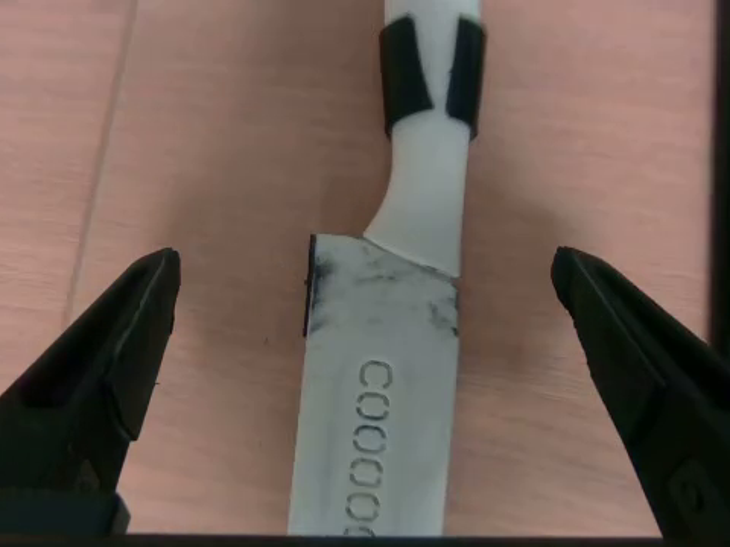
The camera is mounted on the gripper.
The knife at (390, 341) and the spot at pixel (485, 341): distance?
Approximately 4.3 centimetres
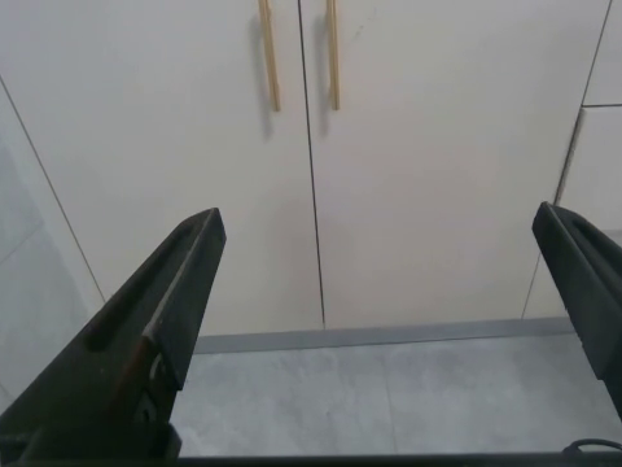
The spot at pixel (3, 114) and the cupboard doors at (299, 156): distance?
Approximately 40.3 centimetres
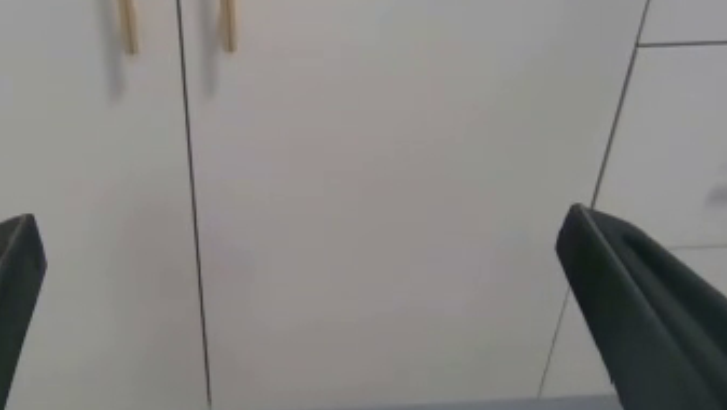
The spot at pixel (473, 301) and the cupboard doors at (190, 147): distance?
Approximately 37.4 centimetres
